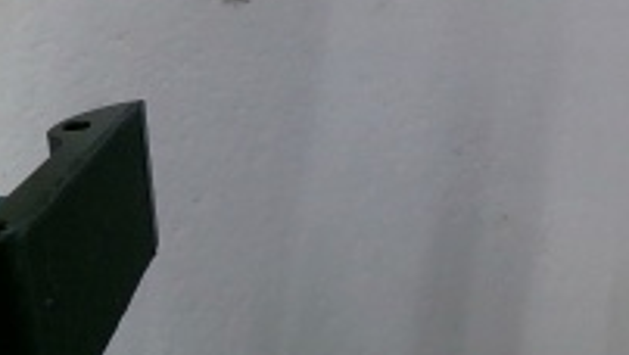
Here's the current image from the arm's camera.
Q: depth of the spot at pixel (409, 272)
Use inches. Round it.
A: The depth is 7 inches.
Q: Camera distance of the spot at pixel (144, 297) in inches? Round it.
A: I'd say 7 inches.
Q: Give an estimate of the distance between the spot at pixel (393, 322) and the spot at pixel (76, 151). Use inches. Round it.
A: approx 4 inches
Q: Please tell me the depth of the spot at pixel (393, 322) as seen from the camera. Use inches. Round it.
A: That's 7 inches.
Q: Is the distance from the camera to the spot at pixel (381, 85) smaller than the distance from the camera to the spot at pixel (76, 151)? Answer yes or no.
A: no
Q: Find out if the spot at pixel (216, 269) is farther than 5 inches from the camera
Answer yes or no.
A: yes
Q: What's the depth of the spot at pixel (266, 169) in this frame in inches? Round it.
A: Around 7 inches.
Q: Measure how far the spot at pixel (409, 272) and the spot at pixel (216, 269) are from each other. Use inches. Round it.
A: Close to 2 inches.
